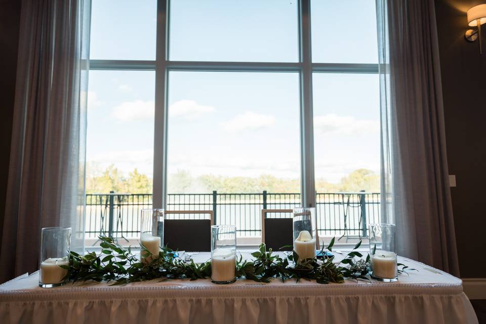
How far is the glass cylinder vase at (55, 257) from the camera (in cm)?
110.3
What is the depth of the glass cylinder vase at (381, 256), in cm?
118.2
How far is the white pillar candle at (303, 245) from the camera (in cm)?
125.8
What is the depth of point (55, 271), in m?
1.103
